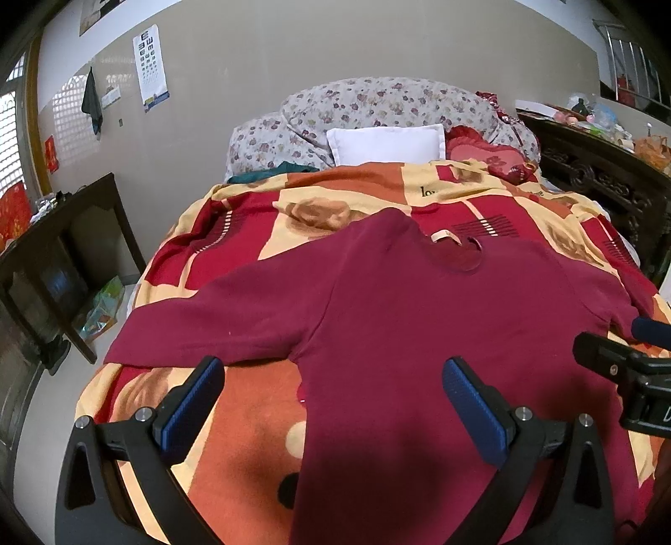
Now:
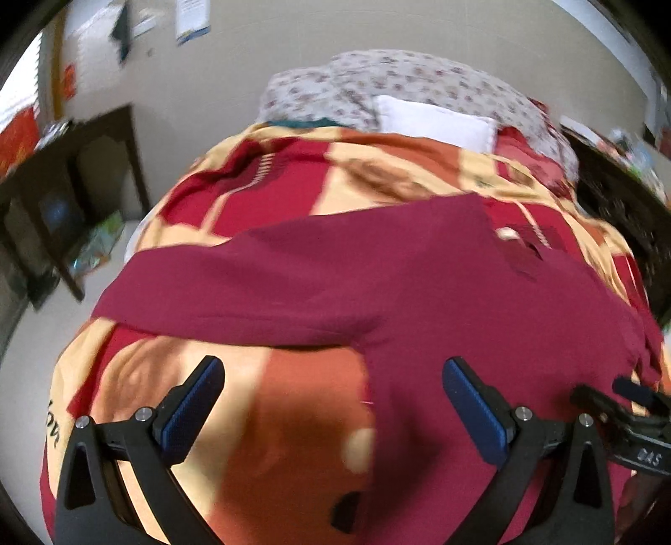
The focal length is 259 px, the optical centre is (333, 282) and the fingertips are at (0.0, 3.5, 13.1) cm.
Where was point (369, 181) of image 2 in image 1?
[305, 221]
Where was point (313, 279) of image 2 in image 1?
[257, 310]
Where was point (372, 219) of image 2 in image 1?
[301, 253]
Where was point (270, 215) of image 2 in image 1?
[230, 265]
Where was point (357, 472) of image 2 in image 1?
[298, 457]
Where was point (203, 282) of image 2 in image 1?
[181, 324]
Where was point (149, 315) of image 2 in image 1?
[145, 354]
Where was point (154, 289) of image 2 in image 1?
[147, 336]
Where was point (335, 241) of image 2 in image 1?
[272, 277]
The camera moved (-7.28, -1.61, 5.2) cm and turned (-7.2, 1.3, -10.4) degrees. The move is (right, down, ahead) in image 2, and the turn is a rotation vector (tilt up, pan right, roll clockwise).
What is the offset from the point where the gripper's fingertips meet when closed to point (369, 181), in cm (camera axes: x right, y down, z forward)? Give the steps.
In image 1: (305, 221)
Lens distortion: small
Corrected for the turn = (305, 221) rotated by (7.2, -1.3, 10.4) degrees = (313, 181)
Shift in x = 313 - 369 = -56 px
Pixels from centre = 313 - 333 = -20 px
Depth = (focal length · move right - pixels from centre · move ahead) / shift = (259 · (-7.28) - (-20) · 5.2) / (-56) = (-1885.52 - (-104)) / (-56) = -1781.52 / (-56) = 31.8 cm
Right of the camera ≈ 4.7 cm
Down from the camera ≈ -13.2 cm
From the fingertips = (right, down, depth) - fingertips = (4.7, -13.2, 31.8) - (0.0, 3.5, 13.1) = (4.7, -16.7, 18.7) cm
Between the fingers? no
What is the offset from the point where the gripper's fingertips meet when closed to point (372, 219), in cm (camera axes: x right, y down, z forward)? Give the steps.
In image 1: (301, 253)
Lens distortion: small
Corrected for the turn = (301, 253) rotated by (7.2, -1.3, 10.4) degrees = (303, 213)
Shift in x = 303 - 372 = -69 px
Pixels from centre = 303 - 333 = -30 px
Depth = (focal length · move right - pixels from centre · move ahead) / shift = (259 · (-7.28) - (-30) · 5.2) / (-69) = (-1885.52 - (-156)) / (-69) = -1729.52 / (-69) = 25.1 cm
Right of the camera ≈ 3.9 cm
Down from the camera ≈ -6.4 cm
From the fingertips = (right, down, depth) - fingertips = (3.9, -6.4, 25.1) - (0.0, 3.5, 13.1) = (3.9, -9.9, 12.0) cm
Between the fingers? no
